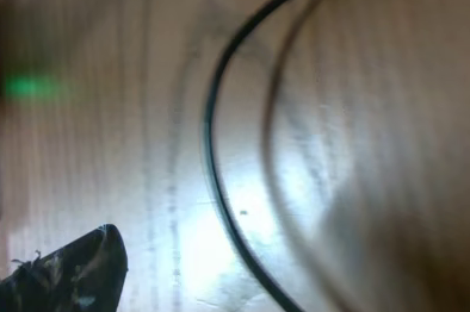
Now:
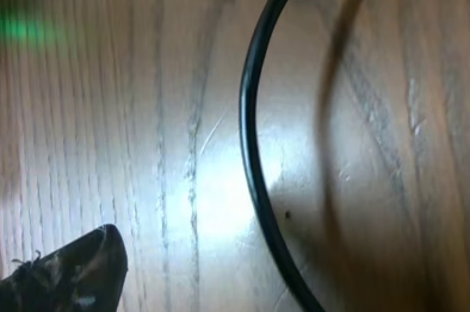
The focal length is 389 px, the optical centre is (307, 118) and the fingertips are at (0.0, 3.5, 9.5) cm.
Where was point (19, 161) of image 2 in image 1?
[28, 194]
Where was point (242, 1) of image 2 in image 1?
[205, 57]
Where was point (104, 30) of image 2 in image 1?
[100, 83]
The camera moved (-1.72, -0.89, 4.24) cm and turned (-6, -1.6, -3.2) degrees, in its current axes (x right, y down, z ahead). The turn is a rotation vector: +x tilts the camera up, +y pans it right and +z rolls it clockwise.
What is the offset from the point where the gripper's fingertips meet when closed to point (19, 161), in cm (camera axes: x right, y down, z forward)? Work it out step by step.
Same point in image 1: (28, 194)
Lens distortion: small
Corrected for the turn = (28, 194) rotated by (6, 1.6, 3.2) degrees = (45, 137)
Parallax in x = 45 − 19 = 26 px
Pixels from centre = 45 − 307 = -262 px
Depth = (focal length × move right − pixels from centre × move ahead) ÷ parallax = (389 × (-1.72) − (-262) × 4.24) ÷ 26 = (-669.08 − (-1110.88)) ÷ 26 = 441.8 ÷ 26 = 17.0 cm
Right of the camera = (x − centre x) × depth ÷ focal length = (19 − 307) × 17.0 ÷ 389 = -12.6 cm
Down from the camera = (y − centre y) × depth ÷ focal length = (161 − 118) × 17.0 ÷ 389 = 1.9 cm
From the fingertips = (right, down, depth) − fingertips = (-12.6, 1.9, 17.0) − (0.0, 3.5, 9.5) = (-12.6, -1.6, 7.5) cm
Between the fingers? no
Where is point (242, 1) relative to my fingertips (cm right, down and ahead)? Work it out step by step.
Same point in image 1: (205, 57)
Lens distortion: small
Corrected for the turn = (205, 57) rotated by (6, 1.6, 3.2) degrees = (219, 10)
Parallax in x = 219 − 242 = -23 px
Pixels from centre = 219 − 307 = -88 px
Depth = (focal length × move right − pixels from centre × move ahead) ÷ parallax = (389 × (-1.72) − (-88) × 4.24) ÷ (-23) = (-669.08 − (-373.12)) ÷ (-23) = -295.96 ÷ (-23) = 12.9 cm
Right of the camera = (x − centre x) × depth ÷ focal length = (242 − 307) × 12.9 ÷ 389 = -2.2 cm
Down from the camera = (y − centre y) × depth ÷ focal length = (1 − 118) × 12.9 ÷ 389 = -3.9 cm
From the fingertips = (right, down, depth) − fingertips = (-2.2, -3.9, 12.9) − (0.0, 3.5, 9.5) = (-2.2, -7.4, 3.4) cm
Between the fingers? no
